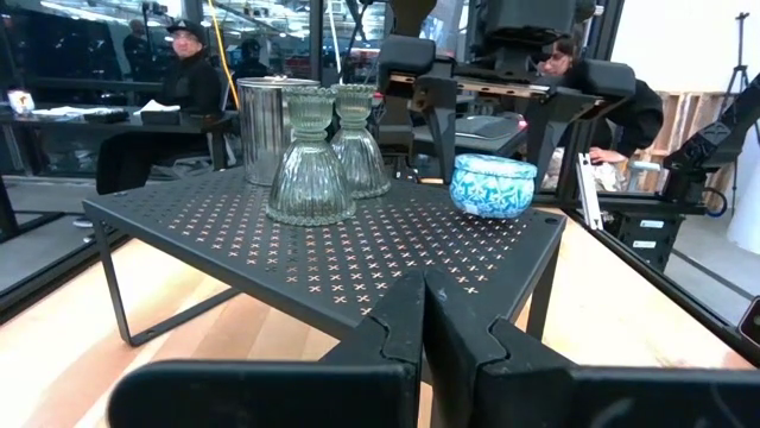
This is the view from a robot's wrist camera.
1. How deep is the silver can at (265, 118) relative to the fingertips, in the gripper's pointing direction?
Close to 0.253 m.
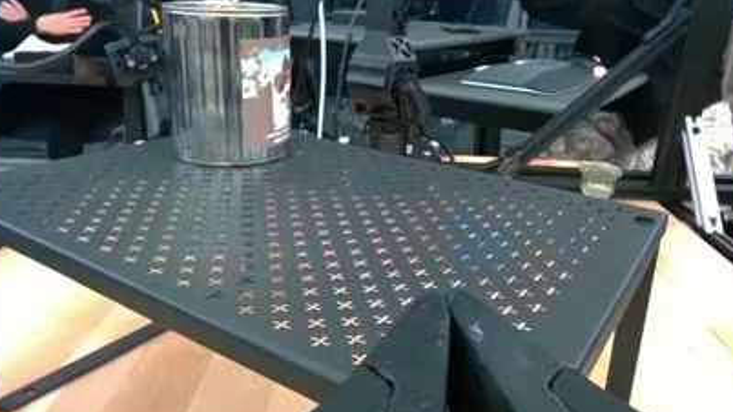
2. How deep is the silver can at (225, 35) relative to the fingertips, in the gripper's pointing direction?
Close to 0.243 m.
